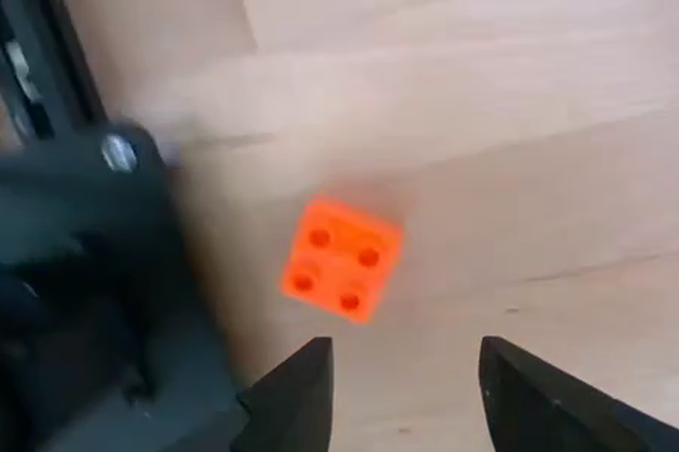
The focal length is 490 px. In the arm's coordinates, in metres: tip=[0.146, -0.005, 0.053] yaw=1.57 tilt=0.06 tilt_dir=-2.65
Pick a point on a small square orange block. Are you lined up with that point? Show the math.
Small square orange block: pixel (342, 262)
Where the gripper would land: (388, 282)
Gap right in the image ≈ -0.015 m
Gap up in the image ≈ 0.007 m
Image right, in the arm's axes = (cos(yaw), sin(yaw)) = (cos(1.57), sin(1.57)) = (0.001, 1.000)
Image up, in the arm's axes = (-sin(yaw), cos(yaw)) = (-1.000, 0.001)
Move = gap right × image right + gap up × image up = -0.015 × (0.001, 1.000) + 0.007 × (-1.000, 0.001) = (-0.007, -0.015) m
Goal = tip + move = (0.146, -0.005) + (-0.007, -0.015) = (0.139, -0.020) m
Distance to move = √((-0.007)² + (-0.015)²) = 0.017 m
Lined up (within 0.02 m)? 0.017 < 0.02, so yes
